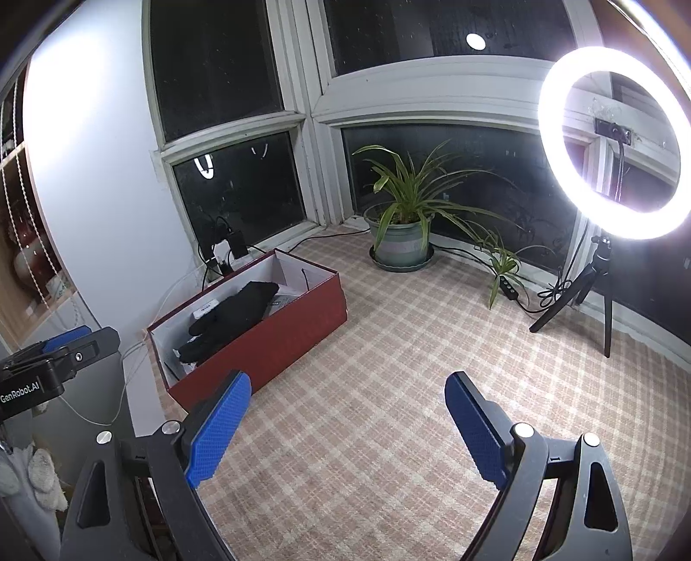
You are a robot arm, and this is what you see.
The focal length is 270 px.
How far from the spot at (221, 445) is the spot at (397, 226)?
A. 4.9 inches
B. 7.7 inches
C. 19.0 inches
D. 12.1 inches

C

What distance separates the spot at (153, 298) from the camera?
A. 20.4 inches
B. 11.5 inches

A

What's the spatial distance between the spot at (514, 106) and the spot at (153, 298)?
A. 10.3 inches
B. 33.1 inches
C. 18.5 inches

B

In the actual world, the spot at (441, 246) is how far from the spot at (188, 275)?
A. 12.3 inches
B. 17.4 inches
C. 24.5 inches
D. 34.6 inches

C

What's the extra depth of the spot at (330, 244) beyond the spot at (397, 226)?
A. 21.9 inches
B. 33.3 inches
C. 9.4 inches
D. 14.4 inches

C

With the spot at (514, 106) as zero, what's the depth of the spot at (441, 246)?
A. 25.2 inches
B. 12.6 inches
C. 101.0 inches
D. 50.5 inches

B

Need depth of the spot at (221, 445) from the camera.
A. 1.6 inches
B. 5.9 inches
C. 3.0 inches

C

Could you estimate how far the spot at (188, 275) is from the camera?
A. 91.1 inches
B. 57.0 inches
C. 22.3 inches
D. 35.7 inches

C

